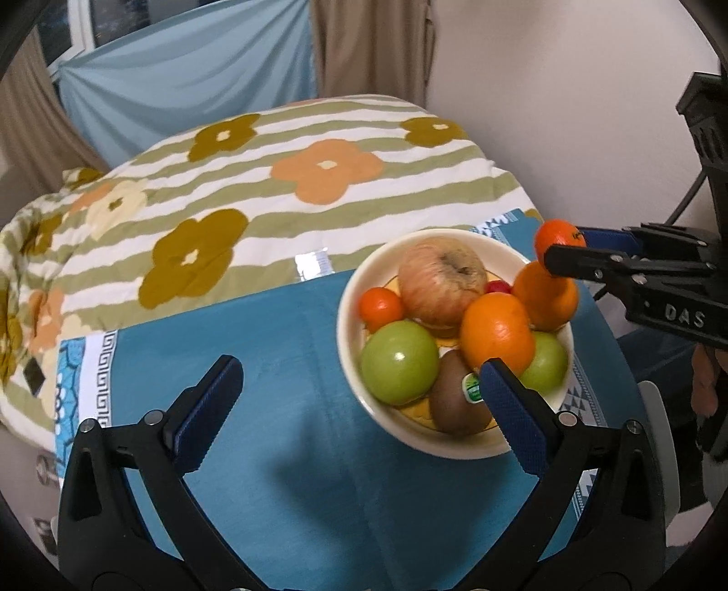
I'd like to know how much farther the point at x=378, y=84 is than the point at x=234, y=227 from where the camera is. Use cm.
Roughly 59.1 cm.
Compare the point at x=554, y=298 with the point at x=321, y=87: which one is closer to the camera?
The point at x=554, y=298.
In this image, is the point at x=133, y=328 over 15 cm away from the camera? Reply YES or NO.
YES
